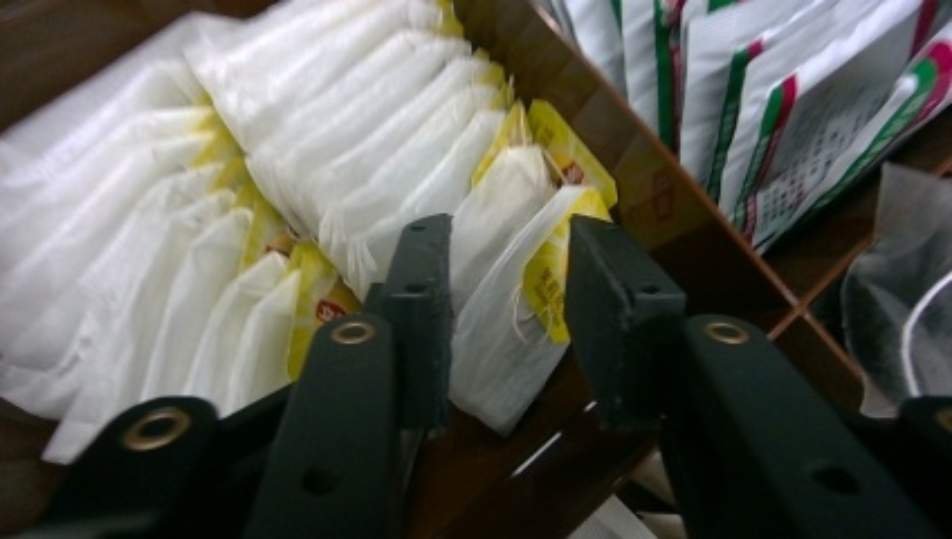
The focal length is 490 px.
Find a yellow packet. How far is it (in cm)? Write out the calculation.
Location: (582, 171)
Edge pixels: (531, 109), (611, 206)
Apparent span = sqrt((611 - 531)^2 + (206 - 109)^2) = 126 px
Actual span: about 3.1 cm
Distance = focal length * actual span / apparent span = 490 * 3.1 / 126 = 12.1 cm
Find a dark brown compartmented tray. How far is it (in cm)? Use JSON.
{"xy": [474, 499], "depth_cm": 11.6}
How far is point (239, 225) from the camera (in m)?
0.10
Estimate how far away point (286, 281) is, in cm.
10.2
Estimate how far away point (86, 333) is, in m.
0.09
